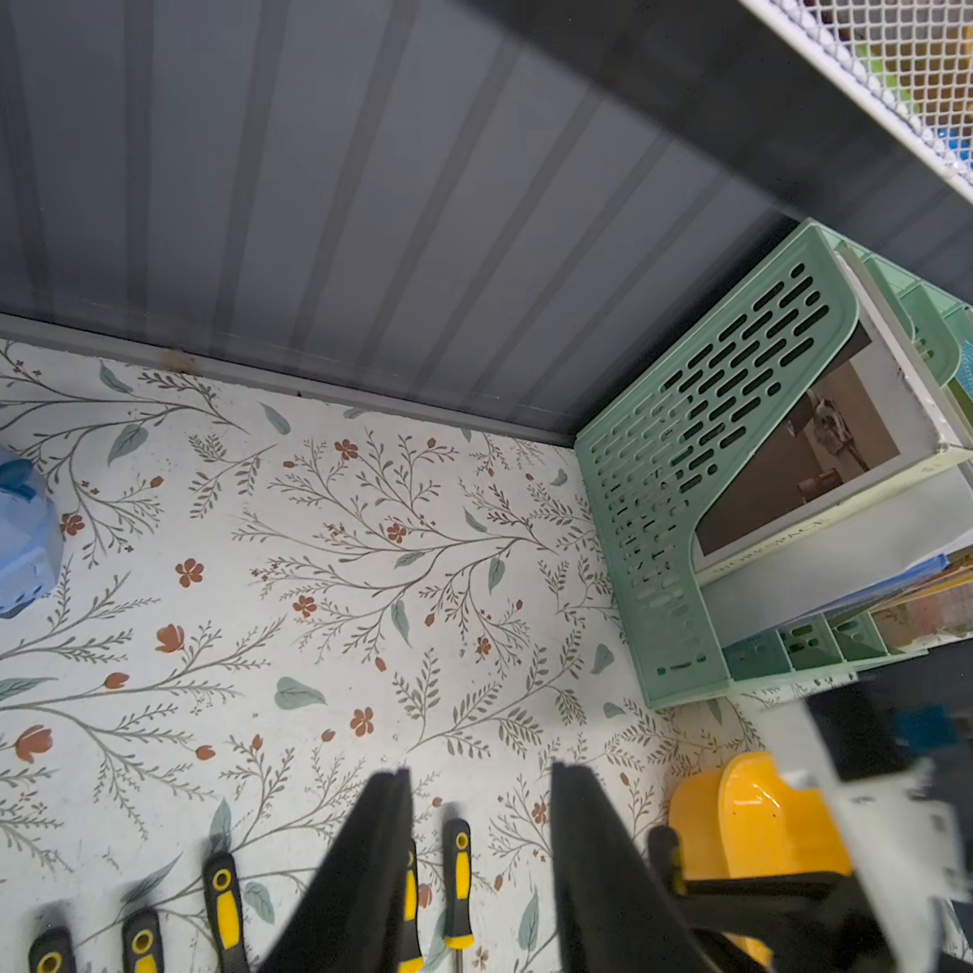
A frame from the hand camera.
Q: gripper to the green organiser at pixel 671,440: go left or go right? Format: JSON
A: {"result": "right"}
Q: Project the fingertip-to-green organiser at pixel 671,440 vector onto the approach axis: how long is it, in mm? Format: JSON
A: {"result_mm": 365}
